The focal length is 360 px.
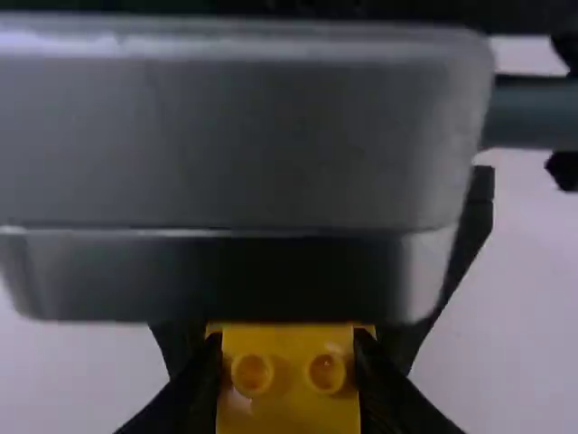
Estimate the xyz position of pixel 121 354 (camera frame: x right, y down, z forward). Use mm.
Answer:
(-64, 51, 134)

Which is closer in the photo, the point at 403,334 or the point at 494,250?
the point at 403,334

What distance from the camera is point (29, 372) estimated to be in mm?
130

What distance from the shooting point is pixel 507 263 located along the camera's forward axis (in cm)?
15.2

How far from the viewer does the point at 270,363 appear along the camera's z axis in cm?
7.3

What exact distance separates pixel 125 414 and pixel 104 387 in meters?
0.01

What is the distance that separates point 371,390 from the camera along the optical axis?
6.9 centimetres

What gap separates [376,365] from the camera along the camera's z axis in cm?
7.2

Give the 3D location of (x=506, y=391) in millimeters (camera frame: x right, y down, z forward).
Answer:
(81, 64, 131)

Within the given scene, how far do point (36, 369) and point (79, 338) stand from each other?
0.02 metres

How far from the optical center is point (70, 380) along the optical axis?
0.425ft

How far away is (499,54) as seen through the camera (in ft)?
0.68

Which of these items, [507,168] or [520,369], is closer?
[520,369]

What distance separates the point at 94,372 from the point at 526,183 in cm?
20.5

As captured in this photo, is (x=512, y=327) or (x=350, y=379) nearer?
(x=350, y=379)

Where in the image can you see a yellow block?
(289, 401)

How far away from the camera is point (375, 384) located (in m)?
0.07

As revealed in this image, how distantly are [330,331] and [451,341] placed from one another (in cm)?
7.8
